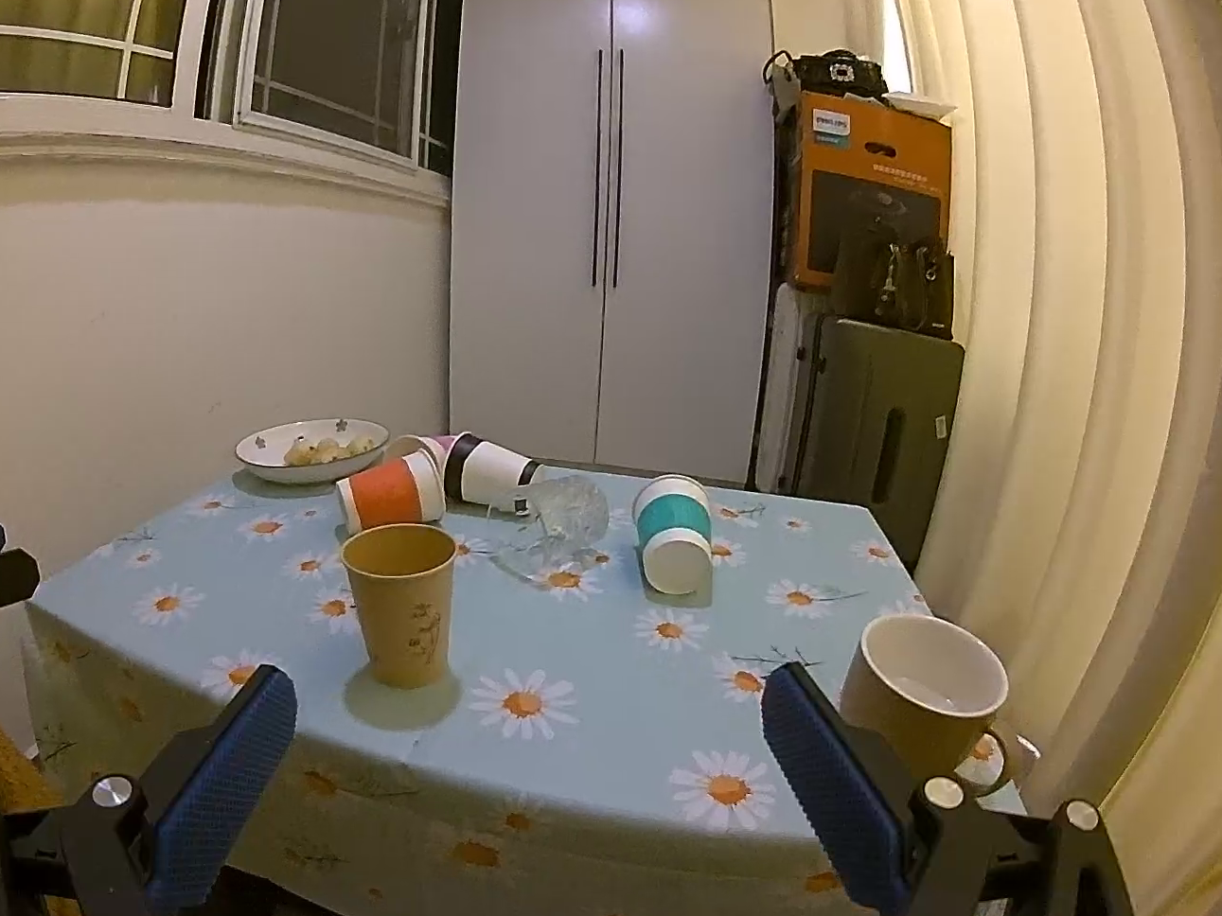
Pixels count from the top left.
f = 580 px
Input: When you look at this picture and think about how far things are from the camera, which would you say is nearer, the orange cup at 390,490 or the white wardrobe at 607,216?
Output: The orange cup, by the look of it.
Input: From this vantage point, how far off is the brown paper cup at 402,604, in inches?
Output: Around 12.4 in.
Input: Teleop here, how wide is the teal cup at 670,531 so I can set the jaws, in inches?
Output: Approximately 2.4 in.
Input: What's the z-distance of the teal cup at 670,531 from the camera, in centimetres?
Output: The camera is 44.7 cm from the teal cup at 670,531.
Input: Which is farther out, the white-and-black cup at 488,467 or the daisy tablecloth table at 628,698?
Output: The white-and-black cup.
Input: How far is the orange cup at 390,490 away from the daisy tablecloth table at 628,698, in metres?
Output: I get 0.294 m.
